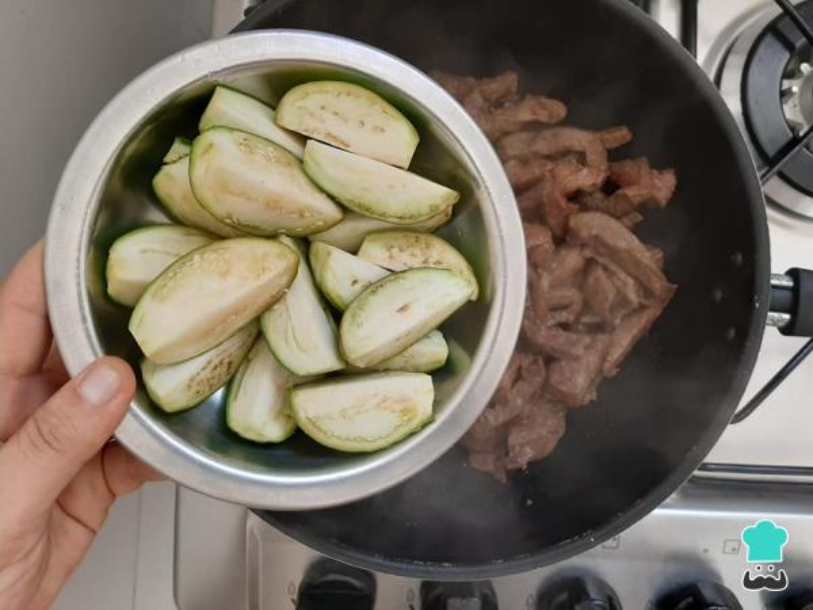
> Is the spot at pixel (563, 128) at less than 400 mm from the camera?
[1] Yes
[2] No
2
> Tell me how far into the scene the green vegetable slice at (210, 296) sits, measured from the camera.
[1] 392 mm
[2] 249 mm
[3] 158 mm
1
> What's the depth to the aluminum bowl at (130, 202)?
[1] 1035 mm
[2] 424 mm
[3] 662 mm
2
